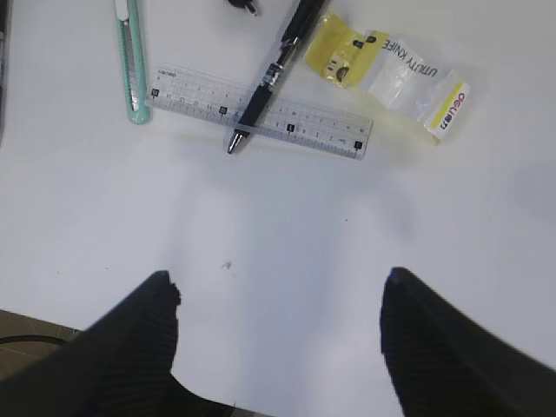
Which way would you flick the black click pen at <307, 12>, right or left from the camera's view, to shrink its gap to the ruler at <186, 91>?
Options: right | left
left
Suppose the black click pen at <307, 12> is dragged straight away from the ruler at <186, 91>. Which way does it move in the camera's view, right or left?
Options: left | right
right
